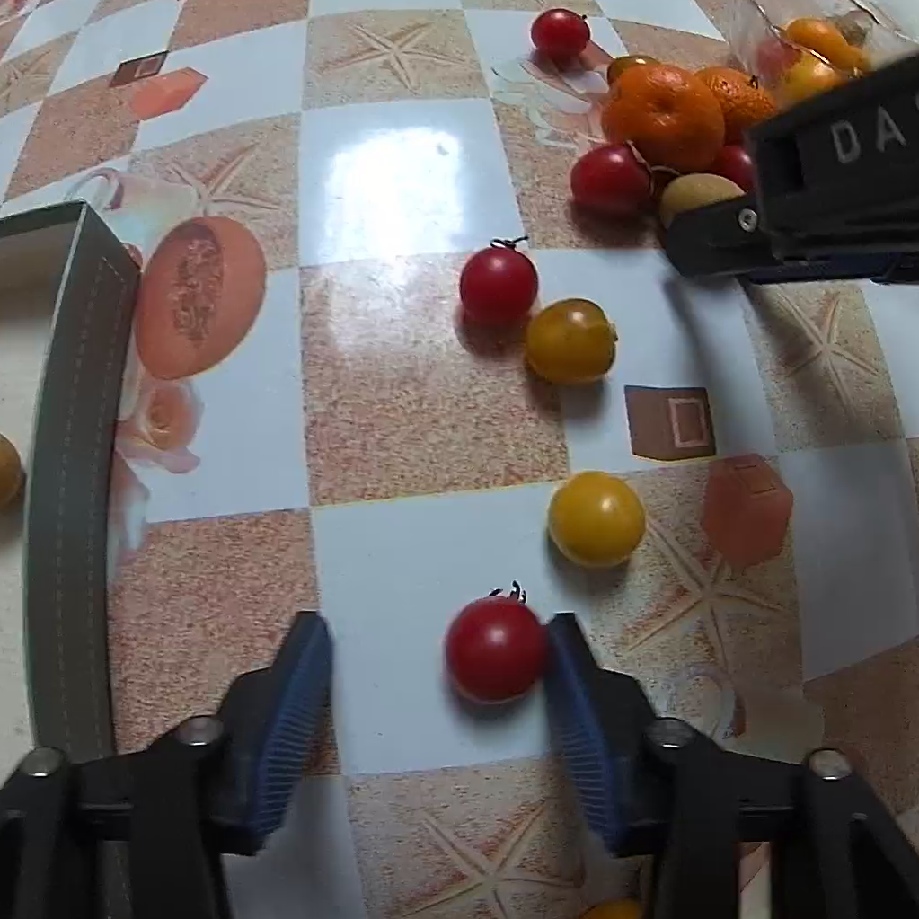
**Question:** Judging by the image, how wide do you think the red cherry tomato at (493,638) is? In cm, please. Round it. Spell it out.
**Answer:** two centimetres

**Question:** How far does the camera sit from the red cherry tomato at (493,638)? In cm, please. Round it. Spell it out.
**Answer:** eleven centimetres

